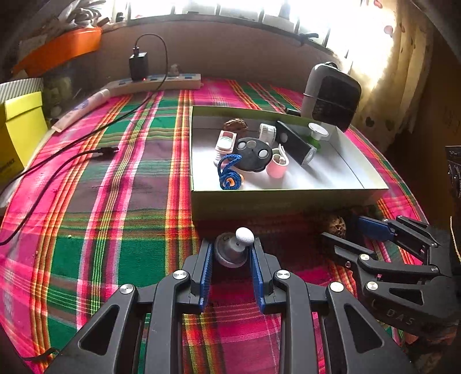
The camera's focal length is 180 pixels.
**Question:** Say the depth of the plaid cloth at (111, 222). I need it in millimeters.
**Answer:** Depth: 124 mm.

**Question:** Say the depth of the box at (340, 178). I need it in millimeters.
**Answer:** Depth: 210 mm.

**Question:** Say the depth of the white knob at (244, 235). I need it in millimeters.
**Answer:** Depth: 103 mm.

